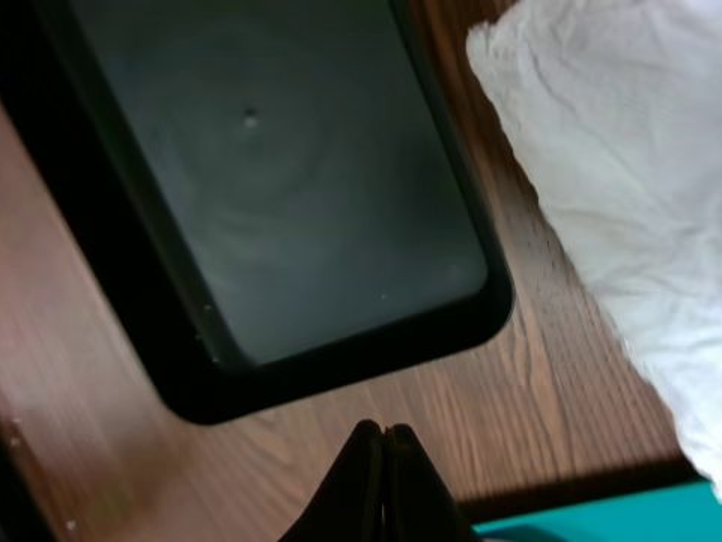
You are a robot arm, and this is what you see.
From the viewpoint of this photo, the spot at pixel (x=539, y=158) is 12.7 centimetres away.
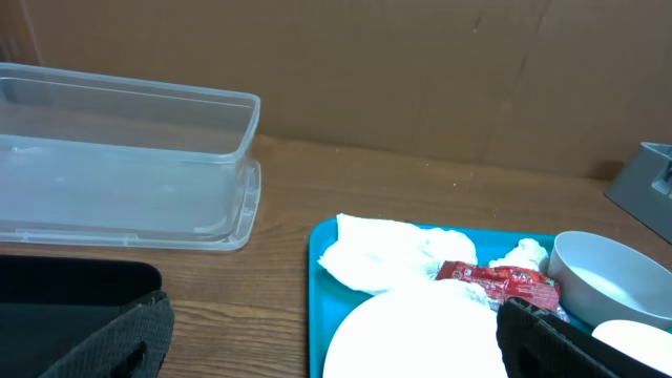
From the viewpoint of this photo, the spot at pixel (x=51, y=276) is 24.8 centimetres away.
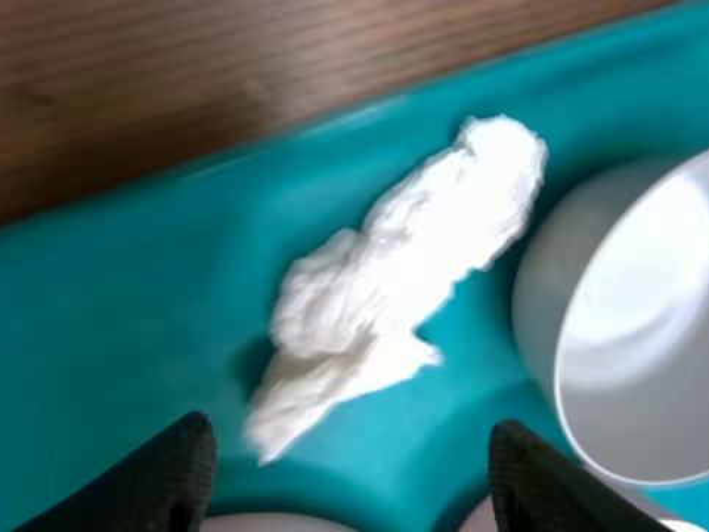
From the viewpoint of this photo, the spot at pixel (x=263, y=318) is 17.3 centimetres away.
